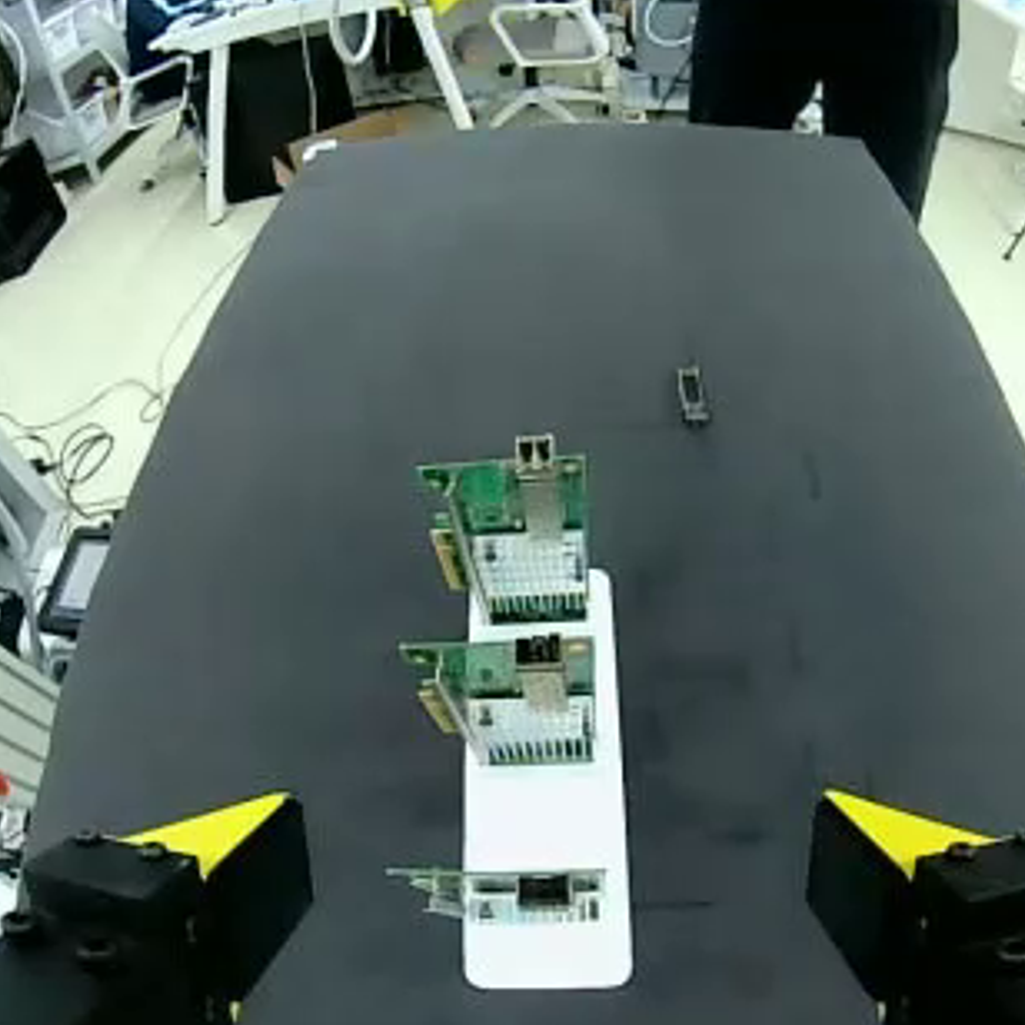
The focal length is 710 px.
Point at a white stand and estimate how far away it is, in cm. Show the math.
Position in the image: (537, 817)
Edge pixels: (467, 780), (620, 780)
Size in the image = 620 − 467 = 153 px
Physical size ≈ 7.7 cm
Depth = focal length × physical size / size in the image = 710 × 7.7 / 153 = 35.7 cm
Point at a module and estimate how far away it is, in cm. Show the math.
Position in the image: (507, 534)
Edge pixels: (429, 538), (588, 524)
Size in the image = √((588 − 429)² + (538 − 524)²) = 160 px
Physical size ≈ 7.0 cm
Depth = focal length × physical size / size in the image = 710 × 7.0 / 160 = 31.1 cm
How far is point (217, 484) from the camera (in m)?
0.459
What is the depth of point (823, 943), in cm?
29.4
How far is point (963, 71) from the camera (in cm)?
220.0
